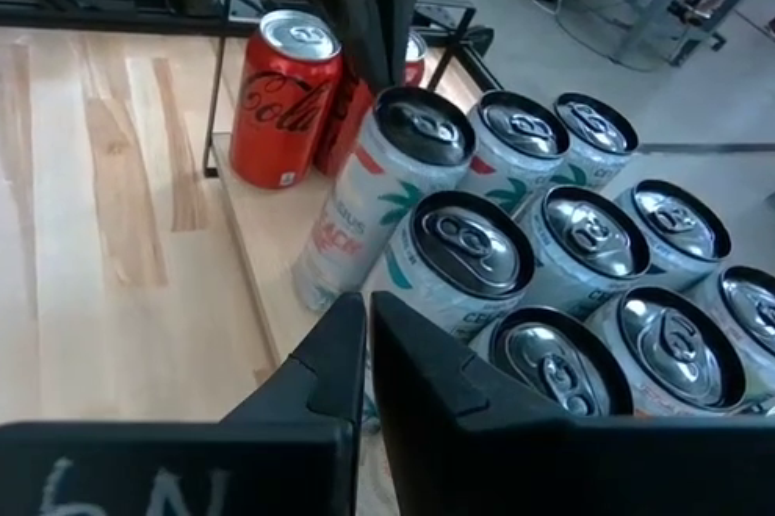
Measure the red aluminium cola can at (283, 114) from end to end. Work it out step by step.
Real span ≈ 12.7 cm
Opposite edges: (271, 189), (301, 13)
Span in the image = √((301 - 271)² + (189 - 13)²) = 179 px
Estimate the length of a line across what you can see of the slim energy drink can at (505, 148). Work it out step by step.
Real span ≈ 4.1 cm
Opposite edges: (478, 135), (552, 172)
Span in the image = √((552 - 478)² + (172 - 135)²) = 83 px
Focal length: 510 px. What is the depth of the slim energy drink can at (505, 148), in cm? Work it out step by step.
Depth = focal length · real span / span in the image = 510 · 4.1 / 83 = 25.2 cm
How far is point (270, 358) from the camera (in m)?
0.365
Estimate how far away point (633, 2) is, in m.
3.022
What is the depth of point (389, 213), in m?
0.259
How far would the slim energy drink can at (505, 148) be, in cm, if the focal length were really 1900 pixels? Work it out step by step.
Depth = focal length · real span / span in the image = 1900 · 4.1 / 83 = 93.9 cm
